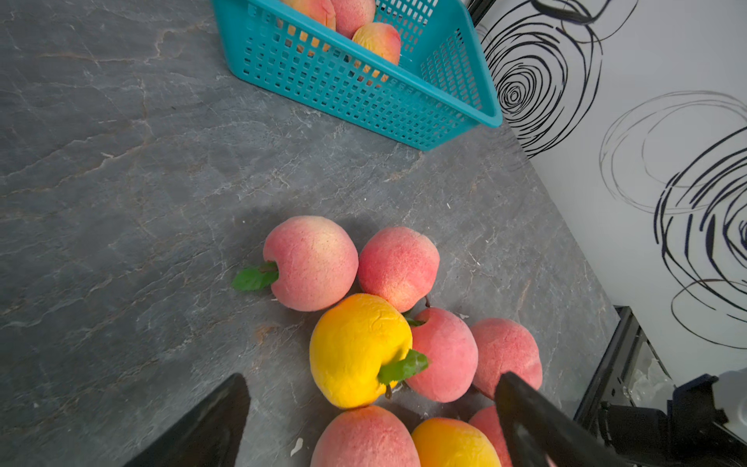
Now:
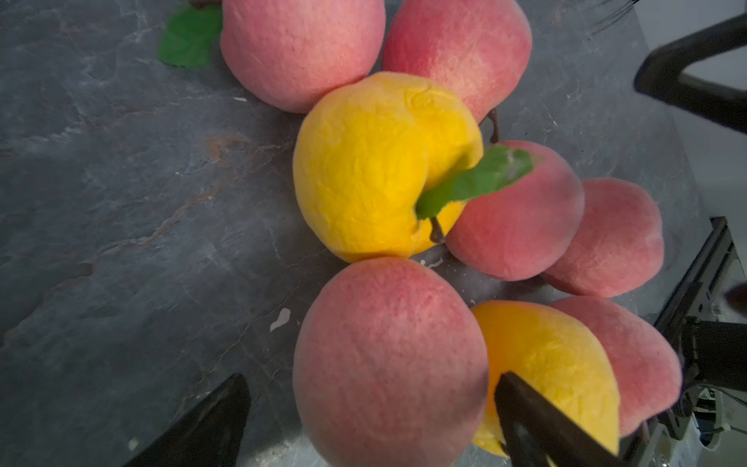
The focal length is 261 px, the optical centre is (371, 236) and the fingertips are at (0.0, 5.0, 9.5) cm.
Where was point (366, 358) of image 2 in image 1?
out of view
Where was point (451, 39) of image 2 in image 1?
[392, 274]
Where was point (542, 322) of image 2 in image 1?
[454, 437]
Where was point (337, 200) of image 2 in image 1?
[336, 383]
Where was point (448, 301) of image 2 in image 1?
[394, 437]
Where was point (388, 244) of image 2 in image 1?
[362, 401]
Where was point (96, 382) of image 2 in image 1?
out of view
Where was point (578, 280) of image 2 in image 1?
[492, 393]
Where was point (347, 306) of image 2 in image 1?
[342, 445]
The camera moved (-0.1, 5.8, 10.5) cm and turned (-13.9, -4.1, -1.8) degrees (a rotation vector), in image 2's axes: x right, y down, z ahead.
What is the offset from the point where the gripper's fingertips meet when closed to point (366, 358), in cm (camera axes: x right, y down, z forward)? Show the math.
In image 1: out of view, so can't triangulate
Estimated depth ≈ 7.6 cm
Right of the camera ≈ -0.2 cm
Down from the camera ≈ 3.3 cm
From the fingertips = (right, down, depth) − fingertips = (-0.2, 3.3, 7.6) − (0.0, 5.0, 9.5) = (-0.2, -1.7, -1.9) cm
Is that point where the fingertips would close? no
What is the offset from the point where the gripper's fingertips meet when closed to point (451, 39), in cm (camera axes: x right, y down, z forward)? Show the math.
In image 1: (392, 274)
Lens distortion: small, but non-square pixels can throw off triangulation
Estimated depth ≈ 11.3 cm
Right of the camera ≈ 3.5 cm
Down from the camera ≈ -8.0 cm
From the fingertips = (right, down, depth) − fingertips = (3.5, -8.0, 11.3) − (0.0, 5.0, 9.5) = (3.5, -13.0, 1.8) cm
Is that point where the fingertips would close? no
